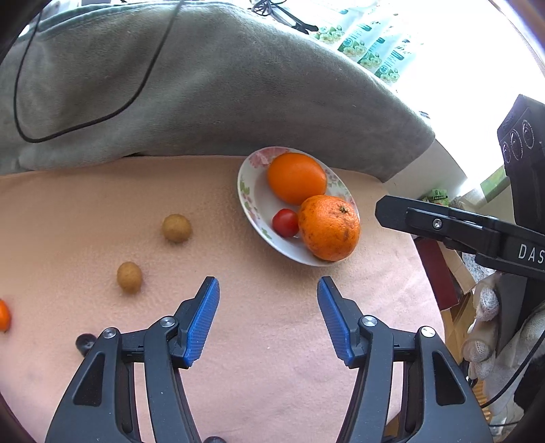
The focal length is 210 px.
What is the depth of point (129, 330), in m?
0.136
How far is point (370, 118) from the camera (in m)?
0.250
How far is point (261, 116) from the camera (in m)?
0.208
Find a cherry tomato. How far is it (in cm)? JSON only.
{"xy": [285, 222], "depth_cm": 23.0}
